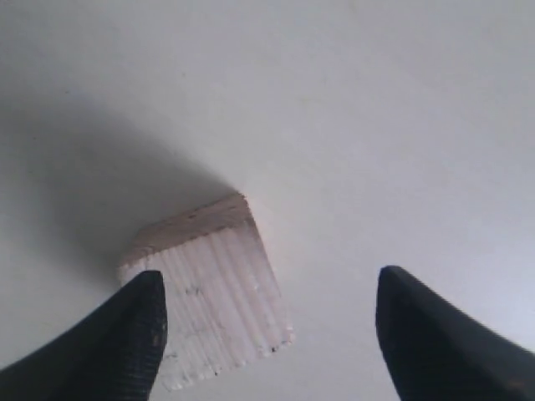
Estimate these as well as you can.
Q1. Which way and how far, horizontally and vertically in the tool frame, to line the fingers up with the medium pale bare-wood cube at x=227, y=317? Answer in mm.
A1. Left 15 mm / down 23 mm.

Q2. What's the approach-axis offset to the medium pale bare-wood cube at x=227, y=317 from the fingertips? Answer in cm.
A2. 2.2 cm.

